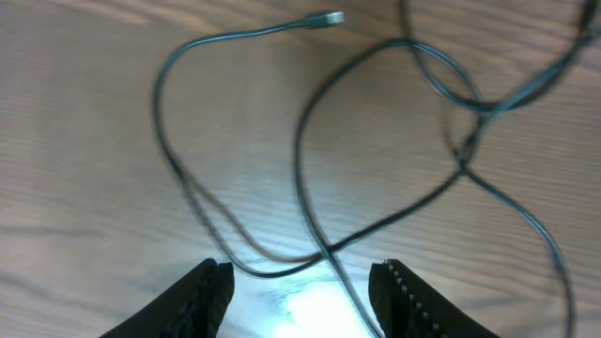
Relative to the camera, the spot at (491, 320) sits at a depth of 256 mm.
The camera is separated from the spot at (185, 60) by 253 mm.
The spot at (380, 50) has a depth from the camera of 248 mm.
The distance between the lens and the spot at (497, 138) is 249 mm.
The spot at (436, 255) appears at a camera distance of 255 mm.
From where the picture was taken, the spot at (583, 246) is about 251 mm away.
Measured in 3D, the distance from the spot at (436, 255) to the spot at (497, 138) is 109 mm.
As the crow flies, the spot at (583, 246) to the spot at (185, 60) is 366 mm.
